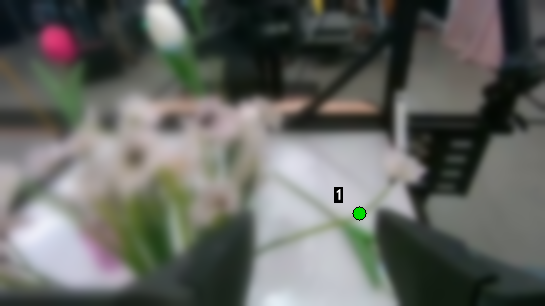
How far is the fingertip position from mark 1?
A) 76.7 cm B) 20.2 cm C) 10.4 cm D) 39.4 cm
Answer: D)
